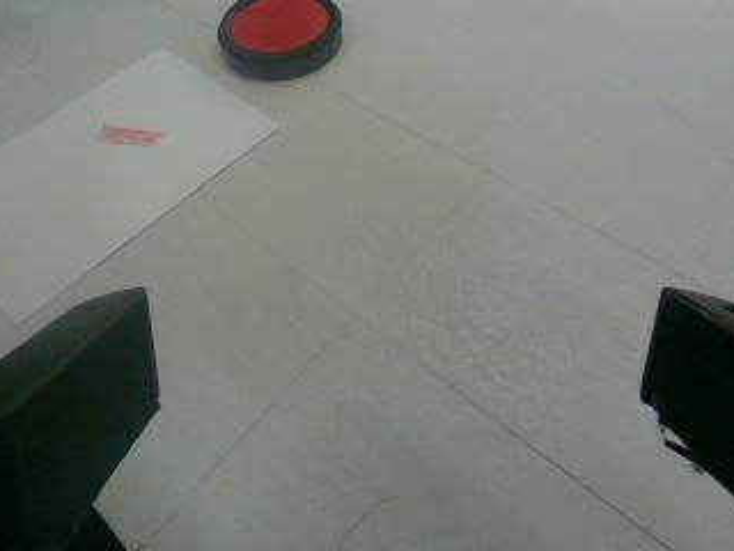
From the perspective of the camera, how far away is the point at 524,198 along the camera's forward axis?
0.22 metres

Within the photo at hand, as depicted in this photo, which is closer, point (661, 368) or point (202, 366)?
point (661, 368)

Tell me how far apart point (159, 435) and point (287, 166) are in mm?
128

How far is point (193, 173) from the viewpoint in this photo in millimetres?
233

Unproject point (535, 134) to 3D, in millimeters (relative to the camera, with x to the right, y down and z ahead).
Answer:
(79, -66, 236)

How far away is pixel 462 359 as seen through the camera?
181 millimetres

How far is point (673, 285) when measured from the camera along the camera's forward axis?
192 mm

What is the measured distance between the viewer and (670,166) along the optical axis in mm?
222

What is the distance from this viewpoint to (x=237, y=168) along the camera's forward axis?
234 mm

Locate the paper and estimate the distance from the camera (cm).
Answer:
[97,173], 23.7 cm

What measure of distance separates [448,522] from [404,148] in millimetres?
159

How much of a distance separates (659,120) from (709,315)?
19.8cm

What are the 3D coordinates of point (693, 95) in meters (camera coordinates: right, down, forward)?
(0.158, -0.087, 0.244)

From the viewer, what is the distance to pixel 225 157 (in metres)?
0.24

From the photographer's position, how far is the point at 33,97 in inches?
10.54

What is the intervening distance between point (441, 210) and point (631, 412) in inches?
4.10

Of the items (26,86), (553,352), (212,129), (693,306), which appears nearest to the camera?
(693,306)

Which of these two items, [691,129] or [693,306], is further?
[691,129]
